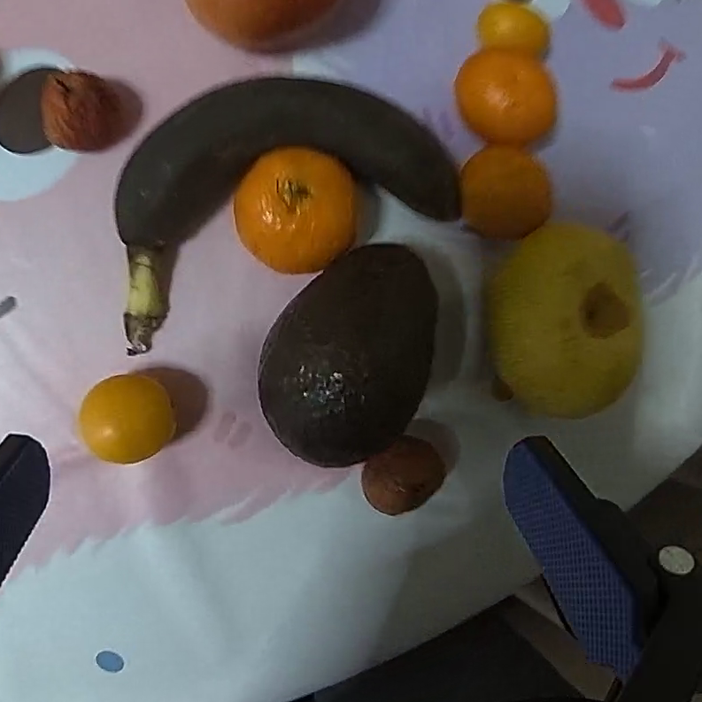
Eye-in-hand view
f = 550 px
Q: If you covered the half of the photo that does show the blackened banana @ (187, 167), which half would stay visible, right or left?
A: right
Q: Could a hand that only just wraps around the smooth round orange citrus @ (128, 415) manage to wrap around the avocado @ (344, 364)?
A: no
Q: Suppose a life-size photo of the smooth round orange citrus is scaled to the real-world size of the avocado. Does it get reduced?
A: no
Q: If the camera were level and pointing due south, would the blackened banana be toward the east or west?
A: east
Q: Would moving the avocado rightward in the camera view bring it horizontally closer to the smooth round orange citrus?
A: no
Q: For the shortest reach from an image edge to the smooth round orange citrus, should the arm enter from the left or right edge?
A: left
